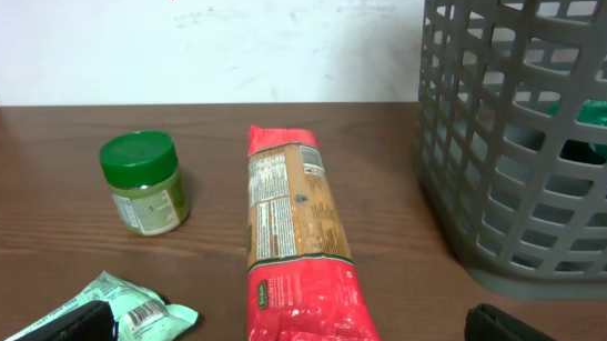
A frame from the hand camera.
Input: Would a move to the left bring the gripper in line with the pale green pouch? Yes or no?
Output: Yes
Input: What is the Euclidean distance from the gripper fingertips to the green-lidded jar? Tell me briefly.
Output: 26.6 centimetres away.
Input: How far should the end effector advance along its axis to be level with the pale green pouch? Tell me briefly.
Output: Approx. 10.7 centimetres.
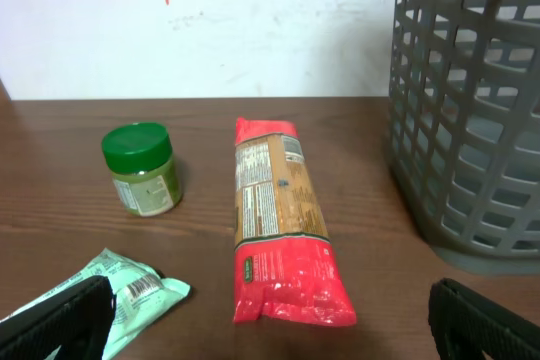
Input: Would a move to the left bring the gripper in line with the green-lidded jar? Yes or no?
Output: Yes
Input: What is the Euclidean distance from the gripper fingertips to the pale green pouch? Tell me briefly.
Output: 17.8 centimetres away.
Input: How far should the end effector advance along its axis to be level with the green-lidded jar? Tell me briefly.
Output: Approx. 22.9 centimetres.
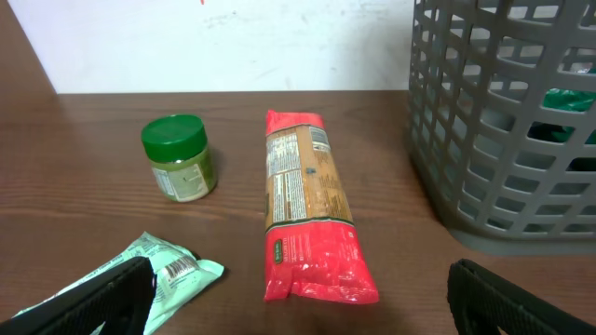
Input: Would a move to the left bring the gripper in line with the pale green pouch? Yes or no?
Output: Yes
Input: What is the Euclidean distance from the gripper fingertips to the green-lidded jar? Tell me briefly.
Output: 26.7 centimetres away.
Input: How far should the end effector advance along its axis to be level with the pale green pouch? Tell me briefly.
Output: Approx. 10.7 centimetres.
